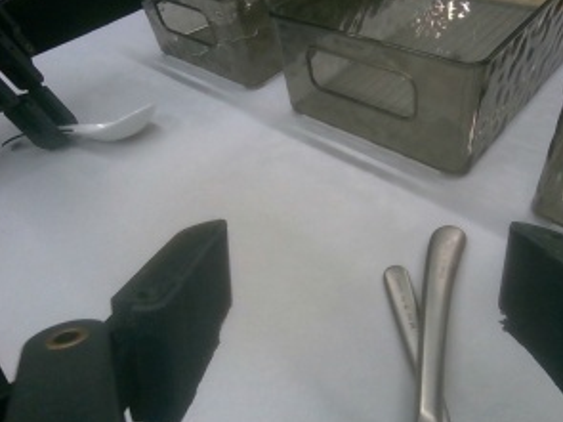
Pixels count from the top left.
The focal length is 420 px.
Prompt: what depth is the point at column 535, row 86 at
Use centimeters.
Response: In camera coordinates, the point at column 535, row 86 has a depth of 27.7 centimeters.

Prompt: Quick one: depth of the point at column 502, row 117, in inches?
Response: Along the camera's viewing axis, the point at column 502, row 117 is 9.9 inches out.

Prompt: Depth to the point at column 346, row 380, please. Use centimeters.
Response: The camera sees the point at column 346, row 380 at a depth of 18.0 centimeters.

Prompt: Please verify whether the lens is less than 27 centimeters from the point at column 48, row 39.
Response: No

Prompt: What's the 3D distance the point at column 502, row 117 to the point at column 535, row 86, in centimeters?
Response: As the crow flies, the point at column 502, row 117 to the point at column 535, row 86 is 5.6 centimeters.

